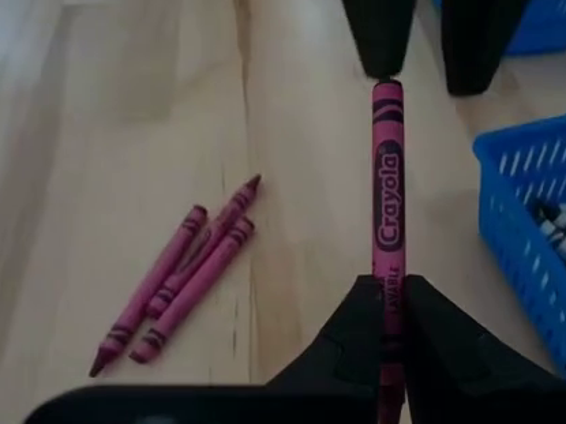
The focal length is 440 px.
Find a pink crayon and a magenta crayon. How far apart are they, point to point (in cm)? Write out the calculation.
Pink crayon: at (390, 259), depth ≈ 10.4 cm
Magenta crayon: at (130, 321), depth ≈ 19.5 cm
Gap across the image ≈ 11.2 cm
Depth gap = 19.5 − 10.4 = 9.1 cm
Straight-line distance = √(gap across the image² + depth gap²) = √(11.2² + 9.1²) = 14.4 cm
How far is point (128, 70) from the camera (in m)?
0.30
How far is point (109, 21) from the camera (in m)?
0.34
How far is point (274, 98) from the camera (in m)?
0.29
